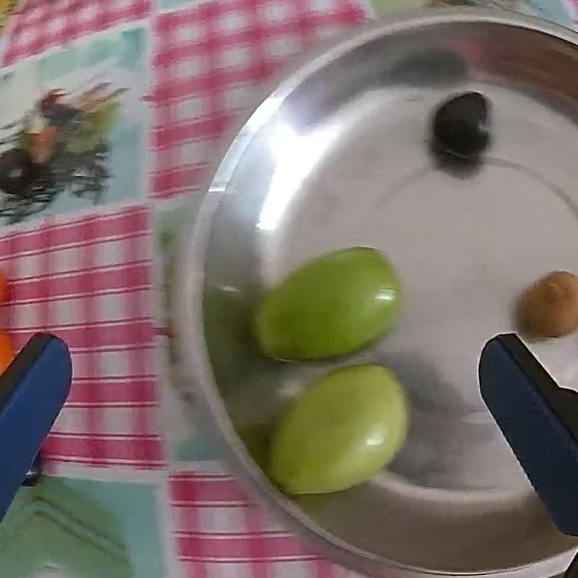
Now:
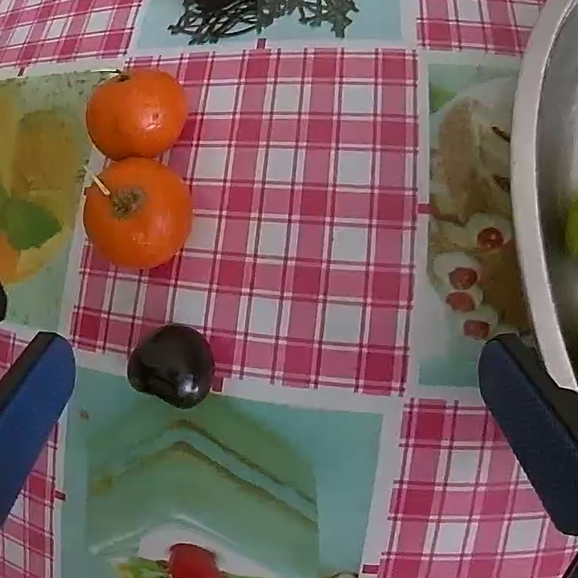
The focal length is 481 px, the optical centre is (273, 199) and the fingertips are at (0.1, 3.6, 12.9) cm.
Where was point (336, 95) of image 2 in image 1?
[97, 253]
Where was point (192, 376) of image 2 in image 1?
[32, 465]
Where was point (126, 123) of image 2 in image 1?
out of view
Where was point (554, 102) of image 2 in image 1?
[242, 225]
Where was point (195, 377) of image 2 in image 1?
[33, 465]
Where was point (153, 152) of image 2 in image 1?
out of view
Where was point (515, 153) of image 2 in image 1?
[180, 290]
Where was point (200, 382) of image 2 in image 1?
[36, 468]
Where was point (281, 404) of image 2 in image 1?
[90, 480]
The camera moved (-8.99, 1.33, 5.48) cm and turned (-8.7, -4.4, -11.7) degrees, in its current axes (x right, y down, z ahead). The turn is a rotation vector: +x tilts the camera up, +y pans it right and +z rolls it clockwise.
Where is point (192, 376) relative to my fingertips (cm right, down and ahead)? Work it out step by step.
Match in image 1: (32, 465)
Lens distortion: too large to triangulate
Estimated depth: about 13.4 cm
Right of the camera: about -2.4 cm
Down from the camera: about 5.2 cm
Offset = (right, down, depth) - fingertips = (-2.4, 5.2, 13.4) - (0.1, 3.6, 12.9) = (-2.5, 1.6, 0.5) cm
If I closed now, would that point be between the fingertips? maybe
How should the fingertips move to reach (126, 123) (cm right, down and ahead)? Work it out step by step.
Match in image 1: out of view, so can't triangulate
Estimated depth: about 15.2 cm
Right of the camera: about -4.8 cm
Down from the camera: about -2.5 cm
Offset = (right, down, depth) - fingertips = (-4.8, -2.5, 15.2) - (0.1, 3.6, 12.9) = (-4.9, -6.1, 2.3) cm
If I closed now, would that point be between the fingertips? no
